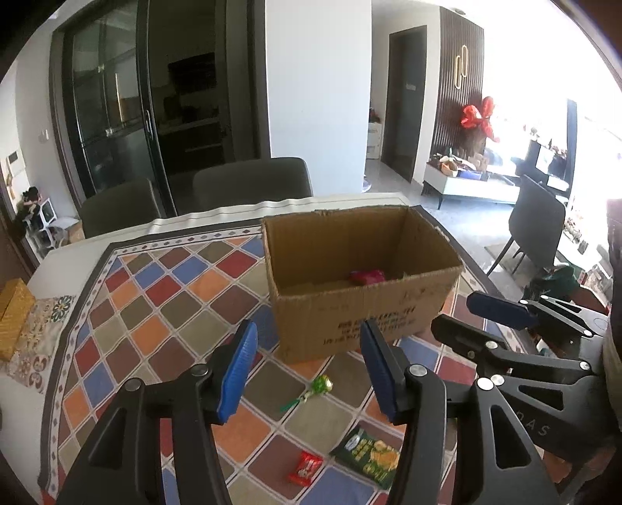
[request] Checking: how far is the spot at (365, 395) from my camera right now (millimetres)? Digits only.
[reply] 277
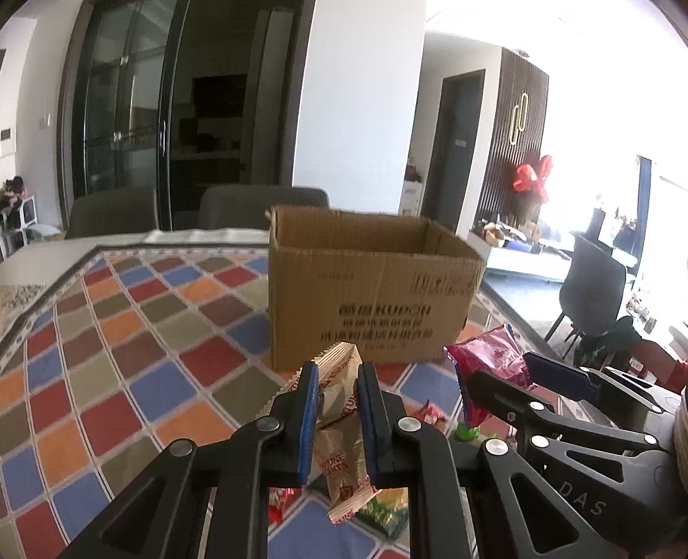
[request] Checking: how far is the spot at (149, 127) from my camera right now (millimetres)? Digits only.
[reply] 1178
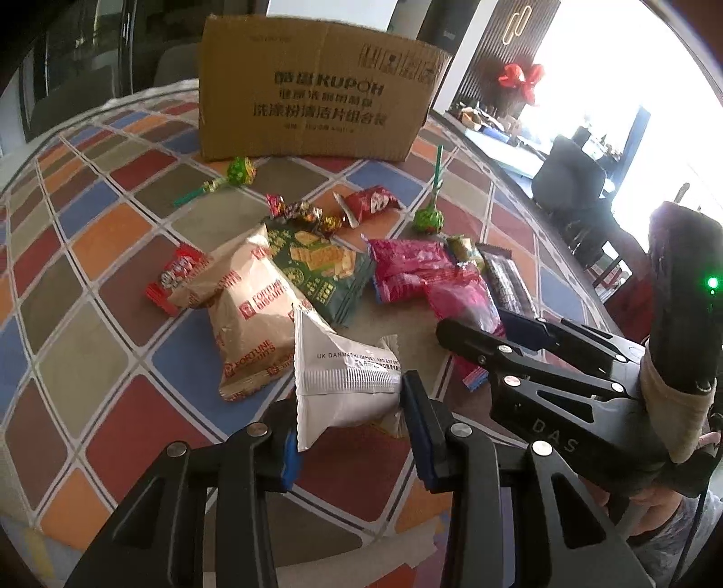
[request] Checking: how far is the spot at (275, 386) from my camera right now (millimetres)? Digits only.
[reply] 136
